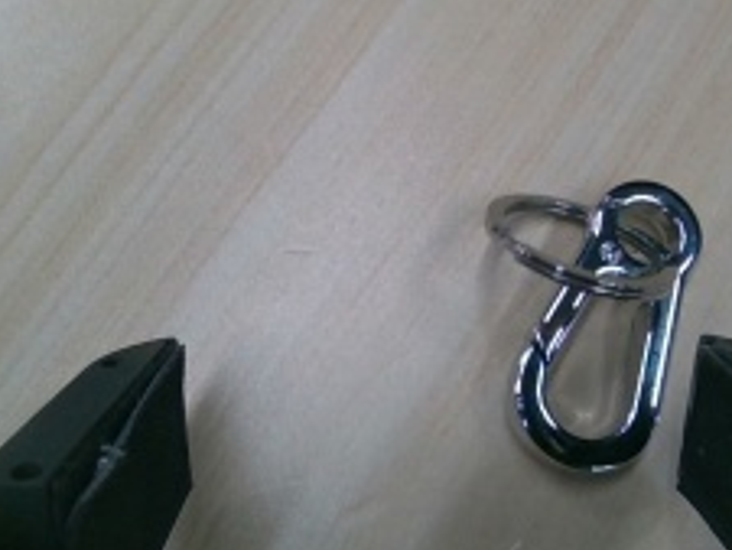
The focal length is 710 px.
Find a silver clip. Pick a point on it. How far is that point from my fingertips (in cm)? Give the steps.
Where the fingertips would meet: pixel (428, 382), depth ≈ 11.4 cm
Silver clip: pixel (642, 242), depth ≈ 11.9 cm
Ahead = object depth - fingertip depth = 11.9 - 11.4 = 0.5 cm
Right of the fingertips ≈ 3.7 cm
Down from the fingertips ≈ -2.3 cm
Total distance = √(ahead² + right² + down²) = √(0.5² + 3.7² + (-2.3)²) = 4.4 cm
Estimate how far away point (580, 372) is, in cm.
11.5
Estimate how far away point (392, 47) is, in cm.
13.2
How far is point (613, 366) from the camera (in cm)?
11.6
